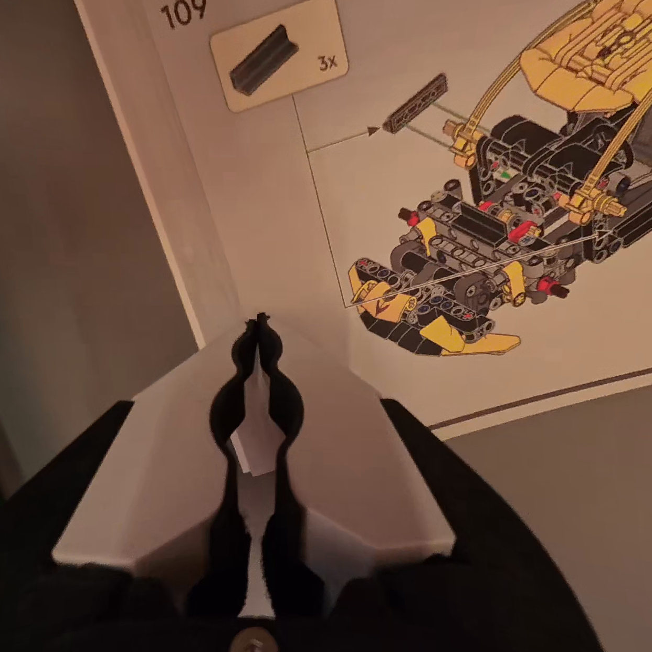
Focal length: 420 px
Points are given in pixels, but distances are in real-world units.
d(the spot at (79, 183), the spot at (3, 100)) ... 3.1 centimetres
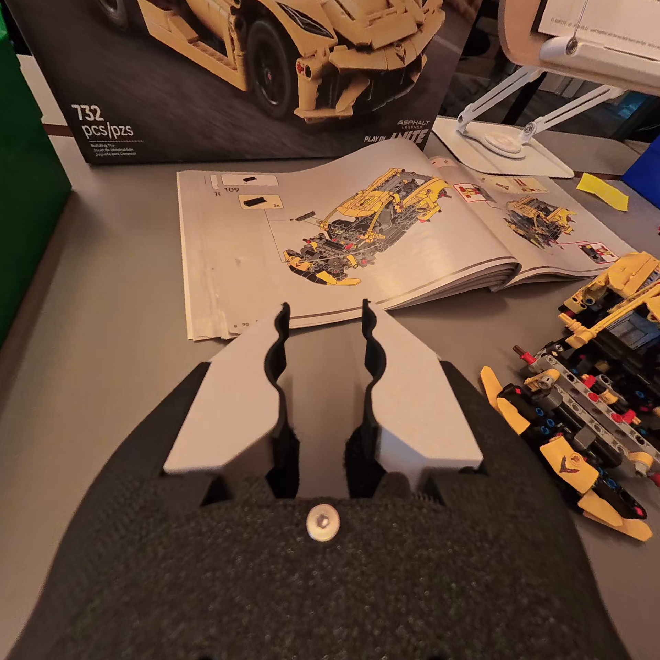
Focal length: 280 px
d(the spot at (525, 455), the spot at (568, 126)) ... 417.4 centimetres
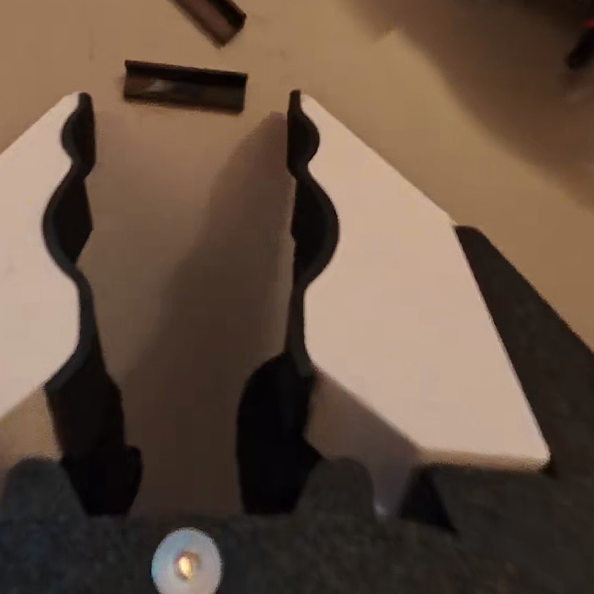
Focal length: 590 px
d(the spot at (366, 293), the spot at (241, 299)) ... 7.6 centimetres
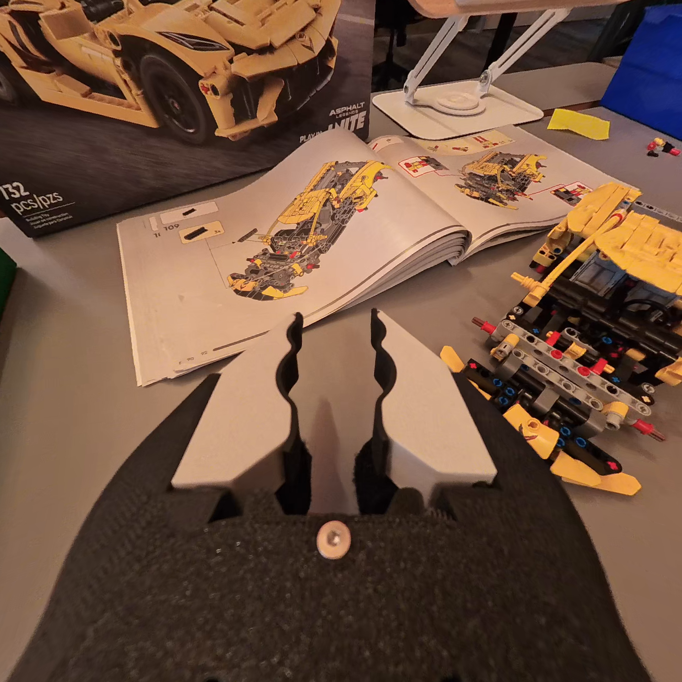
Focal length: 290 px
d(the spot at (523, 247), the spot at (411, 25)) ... 348.3 centimetres
